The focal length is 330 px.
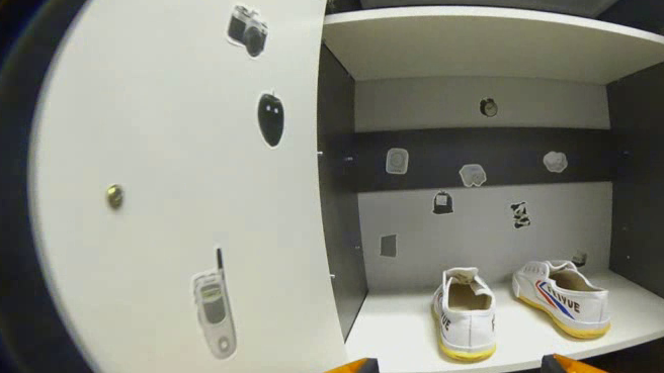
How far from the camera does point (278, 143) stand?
9.59 inches

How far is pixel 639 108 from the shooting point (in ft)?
1.089

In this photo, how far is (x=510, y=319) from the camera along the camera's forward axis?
0.360 metres

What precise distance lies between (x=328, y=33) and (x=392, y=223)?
37.2 centimetres

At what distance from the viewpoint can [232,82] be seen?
181 mm

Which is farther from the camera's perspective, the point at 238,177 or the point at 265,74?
the point at 265,74

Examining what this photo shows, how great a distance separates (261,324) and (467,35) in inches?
16.75

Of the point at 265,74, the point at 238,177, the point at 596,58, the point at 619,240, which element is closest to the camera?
the point at 238,177

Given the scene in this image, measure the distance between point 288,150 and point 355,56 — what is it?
0.279 m

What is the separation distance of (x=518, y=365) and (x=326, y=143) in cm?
37.8

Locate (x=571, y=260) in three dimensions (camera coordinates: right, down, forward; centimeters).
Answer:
(44.1, 16.0, 46.9)

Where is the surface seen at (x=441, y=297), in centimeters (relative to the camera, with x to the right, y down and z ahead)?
(13.5, 16.6, 37.9)

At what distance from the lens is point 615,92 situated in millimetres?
400

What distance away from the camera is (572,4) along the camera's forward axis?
414mm

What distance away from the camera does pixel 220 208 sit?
171 mm

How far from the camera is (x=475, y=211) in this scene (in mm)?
525

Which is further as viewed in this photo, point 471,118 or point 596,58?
point 471,118
